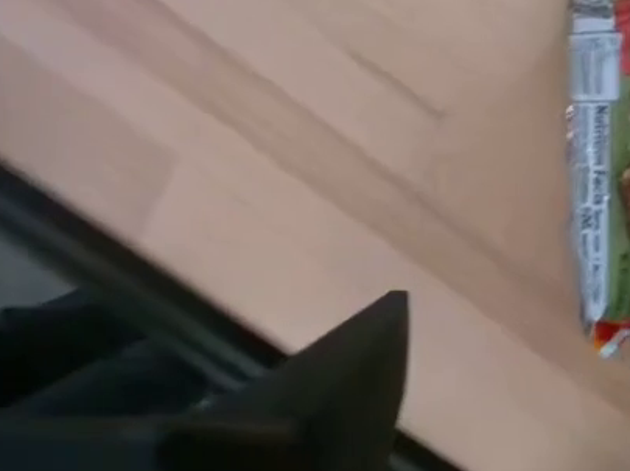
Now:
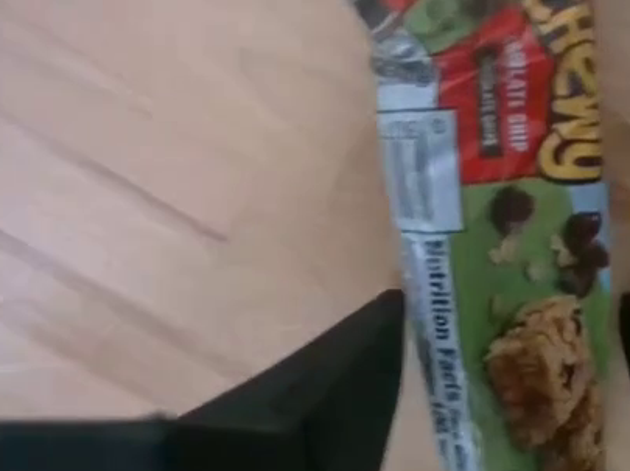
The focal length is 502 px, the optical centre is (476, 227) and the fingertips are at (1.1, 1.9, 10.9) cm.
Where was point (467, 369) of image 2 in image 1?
[610, 183]
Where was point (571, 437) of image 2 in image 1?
out of view
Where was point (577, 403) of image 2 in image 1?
out of view
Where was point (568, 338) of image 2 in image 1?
out of view
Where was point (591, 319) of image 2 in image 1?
out of view
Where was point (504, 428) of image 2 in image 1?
[625, 223]
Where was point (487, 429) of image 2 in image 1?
[616, 222]
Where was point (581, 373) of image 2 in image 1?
out of view
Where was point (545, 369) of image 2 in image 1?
out of view
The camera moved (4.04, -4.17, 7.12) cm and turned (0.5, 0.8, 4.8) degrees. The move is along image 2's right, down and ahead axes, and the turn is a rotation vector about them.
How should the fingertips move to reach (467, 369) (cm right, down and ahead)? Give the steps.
Same point in image 1: (610, 183)
Lens distortion: small
Without the rotation = (610, 183) rotated by (-0.5, -0.8, -4.8) degrees = (598, 177)
Disparity in y = 177 - 369 = -192 px
Pixels from centre = 177 - 227 = -50 px
Depth = (focal length × move down - pixels from centre × move ahead) / disparity = (502 × (-4.17) - (-50) × 7.12) / (-192) = (-2093.34 - (-356)) / (-192) = -1737.34 / (-192) = 9.0 cm
Right of the camera = (x - centre x) × depth / focal length = (467 - 476) × 9.0 / 502 = -0.2 cm
Down from the camera = (y - centre y) × depth / focal length = (369 - 227) × 9.0 / 502 = 2.5 cm
Offset = (right, down, depth) - fingertips = (-0.2, 2.5, 9.0) - (1.1, 1.9, 10.9) = (-1.3, 0.6, -1.9) cm
Between the fingers? yes
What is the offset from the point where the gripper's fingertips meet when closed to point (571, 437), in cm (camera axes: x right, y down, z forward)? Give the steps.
Same point in image 1: out of view, so can't triangulate
Depth ≈ 9.4 cm
Right of the camera = (x - centre x) × depth / focal length = (571 - 476) × 9.4 / 502 = 1.8 cm
Down from the camera = (y - centre y) × depth / focal length = (437 - 227) × 9.4 / 502 = 3.9 cm
Offset = (right, down, depth) - fingertips = (1.8, 3.9, 9.4) - (1.1, 1.9, 10.9) = (0.7, 2.0, -1.5) cm
Between the fingers? maybe
